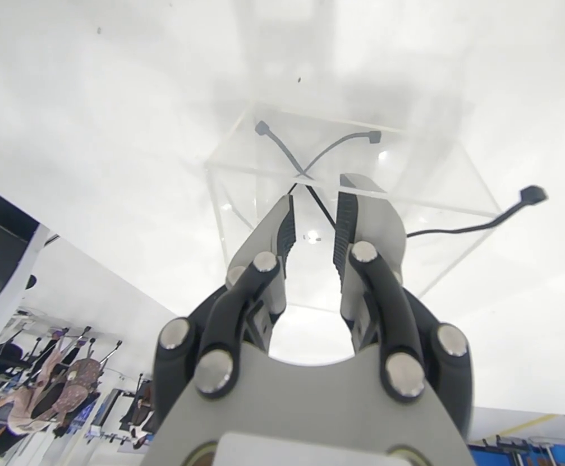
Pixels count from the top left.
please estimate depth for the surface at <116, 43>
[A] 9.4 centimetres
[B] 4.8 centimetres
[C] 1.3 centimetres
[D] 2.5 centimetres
A
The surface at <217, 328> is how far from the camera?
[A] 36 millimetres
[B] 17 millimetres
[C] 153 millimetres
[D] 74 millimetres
D
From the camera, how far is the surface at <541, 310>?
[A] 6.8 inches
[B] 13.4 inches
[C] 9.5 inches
A
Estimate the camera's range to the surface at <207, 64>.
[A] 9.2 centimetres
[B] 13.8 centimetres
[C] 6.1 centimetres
A
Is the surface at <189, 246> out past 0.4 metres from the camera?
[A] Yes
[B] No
B
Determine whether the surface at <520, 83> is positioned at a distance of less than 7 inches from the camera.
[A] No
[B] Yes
B
